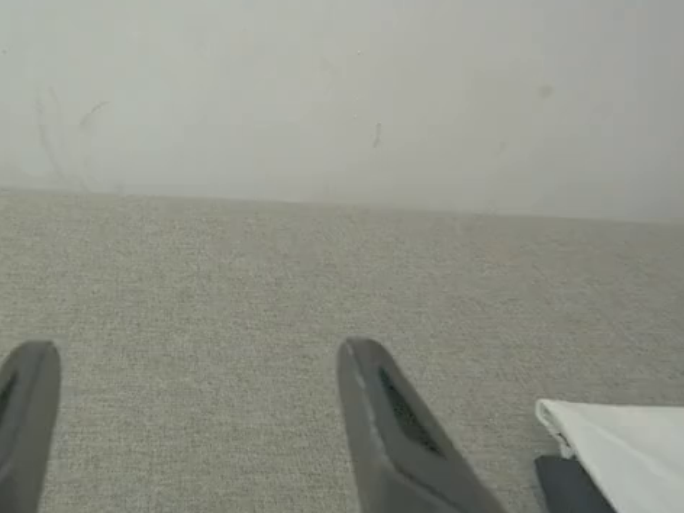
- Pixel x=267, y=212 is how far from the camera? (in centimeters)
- roughly 40.2 cm
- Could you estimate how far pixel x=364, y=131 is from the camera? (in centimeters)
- roughly 57.4 cm
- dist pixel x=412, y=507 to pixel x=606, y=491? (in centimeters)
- roughly 21.6 cm
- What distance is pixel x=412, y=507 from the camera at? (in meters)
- roughly 0.077 m
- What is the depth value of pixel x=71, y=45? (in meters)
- roughly 0.482 m
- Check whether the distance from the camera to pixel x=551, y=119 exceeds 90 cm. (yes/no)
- no
